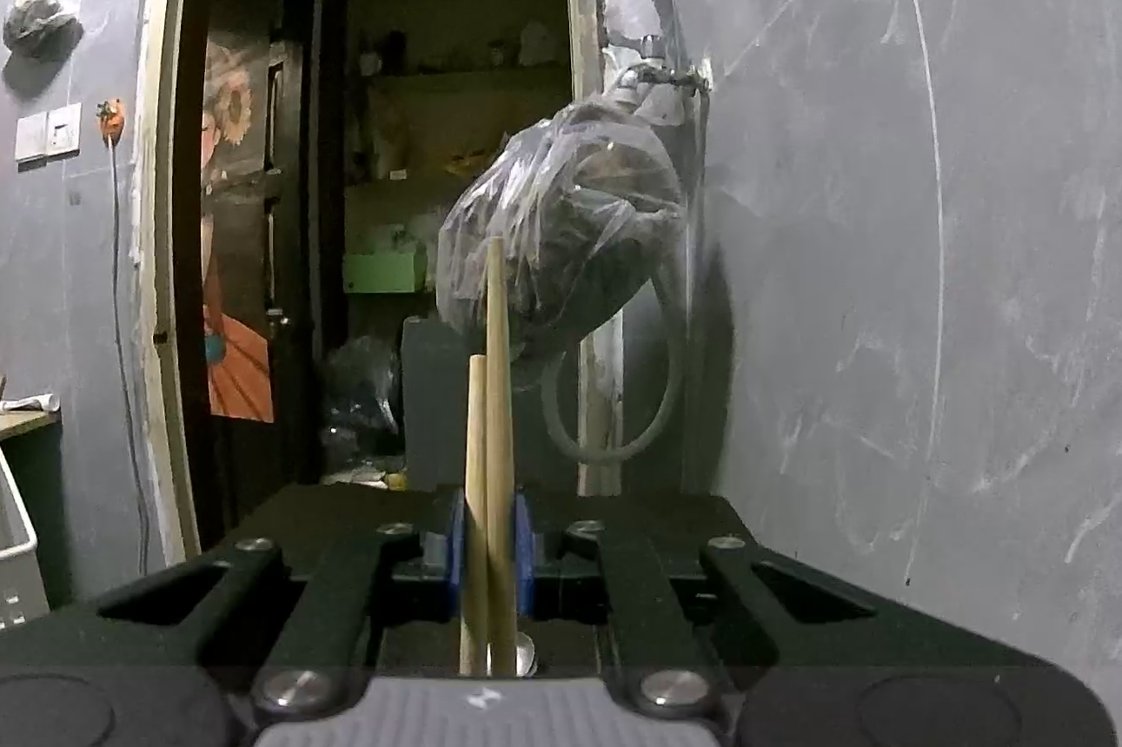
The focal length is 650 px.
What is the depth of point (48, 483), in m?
1.034
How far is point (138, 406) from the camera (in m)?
0.995
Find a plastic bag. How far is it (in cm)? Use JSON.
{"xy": [581, 198], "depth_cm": 57.7}
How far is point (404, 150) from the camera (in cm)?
215.3
